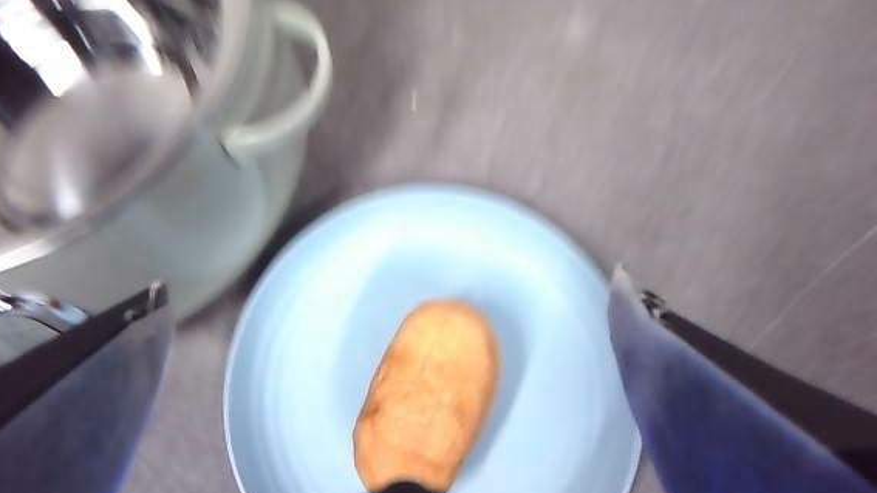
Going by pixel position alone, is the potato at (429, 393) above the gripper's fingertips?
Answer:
no
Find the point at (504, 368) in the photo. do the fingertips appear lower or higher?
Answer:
higher
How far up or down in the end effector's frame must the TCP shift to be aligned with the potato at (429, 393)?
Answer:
12.6 centimetres down
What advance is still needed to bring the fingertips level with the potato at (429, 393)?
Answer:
around 12.8 centimetres
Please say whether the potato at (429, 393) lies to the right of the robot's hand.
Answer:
yes
